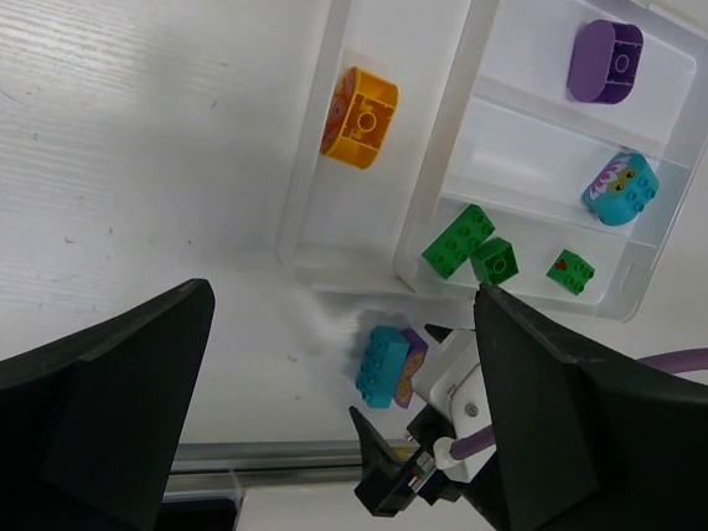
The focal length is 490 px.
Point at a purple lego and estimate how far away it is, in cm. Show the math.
Position in the image: (606, 56)
Opposite edges: (598, 102), (612, 23)
Size in the image = √((612 − 598)² + (102 − 23)²) = 80 px
Real size ≈ 5.9 cm
Distance = focal length × real size / size in the image = 490 × 5.9 / 80 = 36.1 cm
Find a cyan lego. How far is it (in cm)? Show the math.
Position in the image: (625, 186)
Opposite edges: (598, 214), (648, 164)
Size in the image = √((648 − 598)² + (214 − 164)²) = 71 px
Real size ≈ 6.0 cm
Distance = focal length × real size / size in the image = 490 × 6.0 / 71 = 41.4 cm
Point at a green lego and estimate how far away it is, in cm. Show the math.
Position in the image: (469, 232)
Opposite edges: (433, 267), (485, 215)
Size in the image = √((485 − 433)² + (267 − 215)²) = 74 px
Real size ≈ 6.2 cm
Distance = focal length × real size / size in the image = 490 × 6.2 / 74 = 41.1 cm
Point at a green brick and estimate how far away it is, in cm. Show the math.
Position in the image: (494, 261)
Opposite edges: (474, 272), (513, 253)
Size in the image = √((513 − 474)² + (272 − 253)²) = 43 px
Real size ≈ 3.8 cm
Distance = focal length × real size / size in the image = 490 × 3.8 / 43 = 43.3 cm
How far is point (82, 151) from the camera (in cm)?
30.5
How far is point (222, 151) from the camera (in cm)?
33.6
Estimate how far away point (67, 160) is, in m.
0.304
